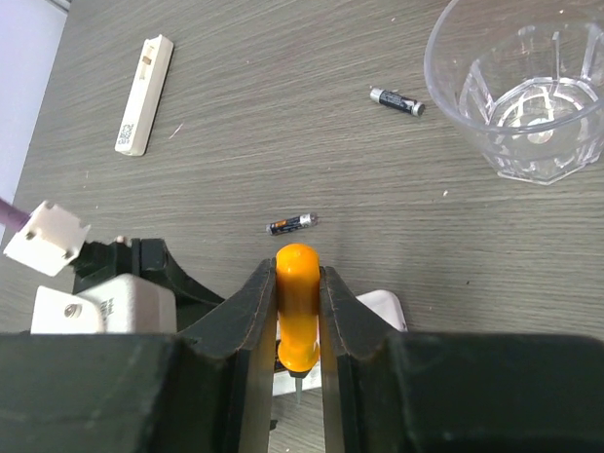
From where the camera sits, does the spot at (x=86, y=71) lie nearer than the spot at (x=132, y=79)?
no
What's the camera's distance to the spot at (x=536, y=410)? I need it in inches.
roughly 1.2 in
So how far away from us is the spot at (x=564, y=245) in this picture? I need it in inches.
roughly 7.8 in
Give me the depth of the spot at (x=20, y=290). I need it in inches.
roughly 21.9 in
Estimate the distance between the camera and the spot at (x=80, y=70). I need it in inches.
roughly 24.5 in
